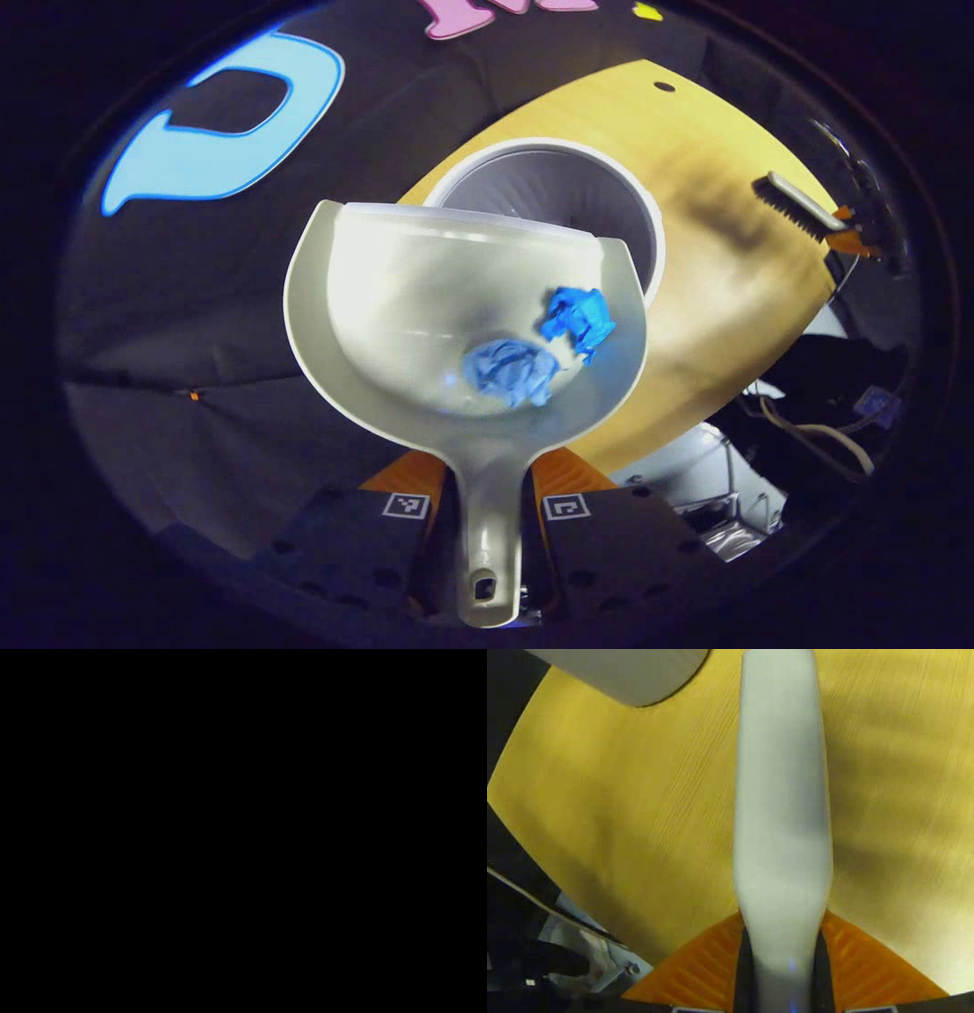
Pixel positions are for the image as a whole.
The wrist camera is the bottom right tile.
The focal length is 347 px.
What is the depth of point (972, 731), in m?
0.240
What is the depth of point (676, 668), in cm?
30.7
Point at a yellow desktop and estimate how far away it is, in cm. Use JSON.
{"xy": [969, 743], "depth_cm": 23.9}
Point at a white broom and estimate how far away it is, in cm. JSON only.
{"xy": [781, 808], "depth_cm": 10.2}
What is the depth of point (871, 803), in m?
0.254
